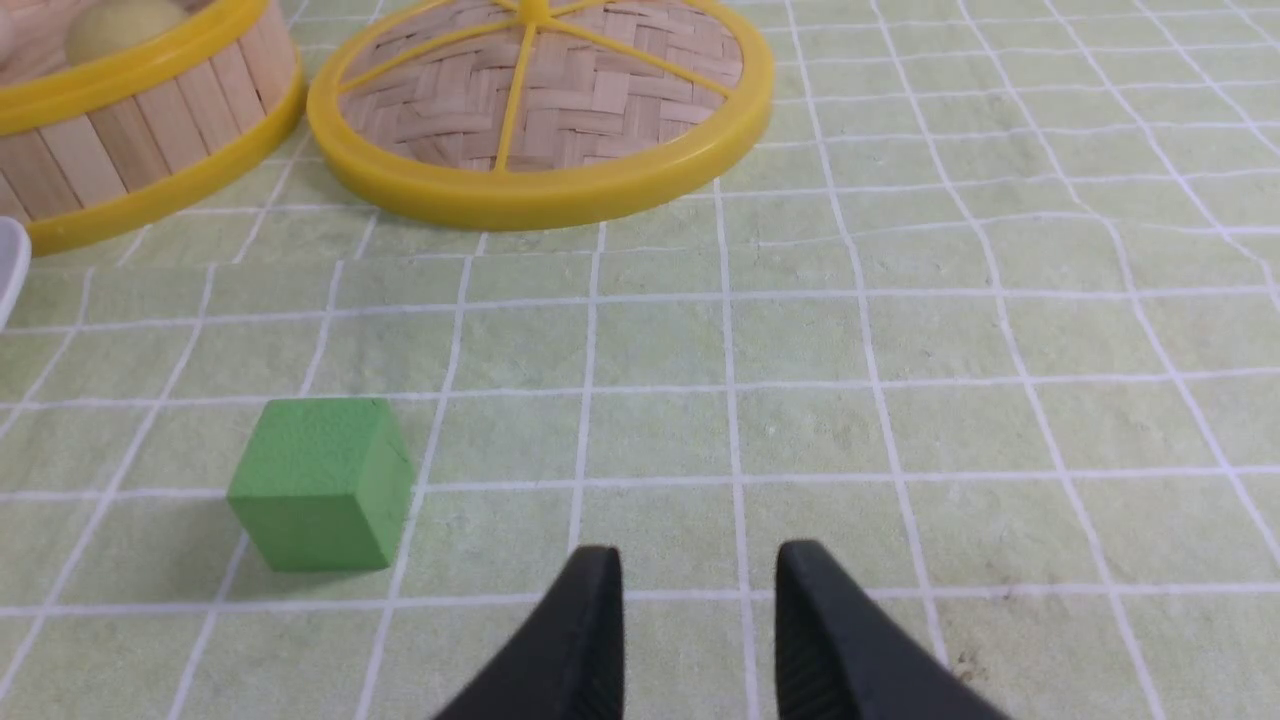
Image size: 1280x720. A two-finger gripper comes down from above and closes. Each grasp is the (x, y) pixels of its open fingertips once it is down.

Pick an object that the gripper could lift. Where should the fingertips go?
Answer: [[297, 632], [400, 404]]

